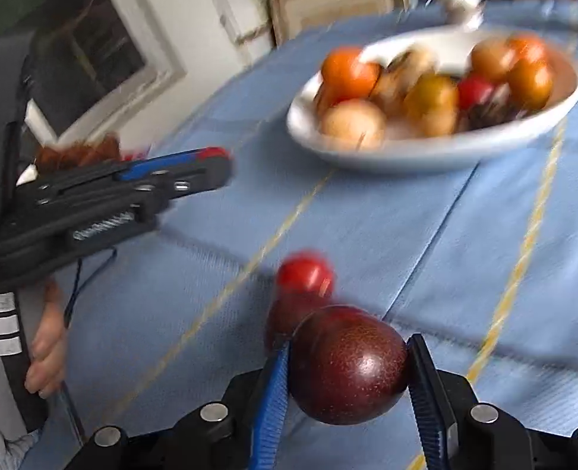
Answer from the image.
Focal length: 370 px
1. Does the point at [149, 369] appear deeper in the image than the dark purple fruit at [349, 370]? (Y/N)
Y
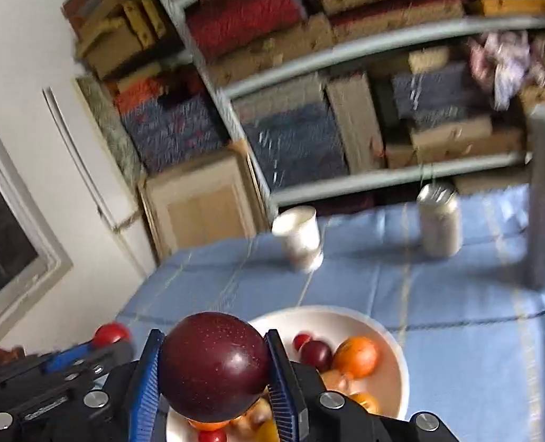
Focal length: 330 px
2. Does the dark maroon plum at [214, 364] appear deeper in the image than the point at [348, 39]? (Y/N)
N
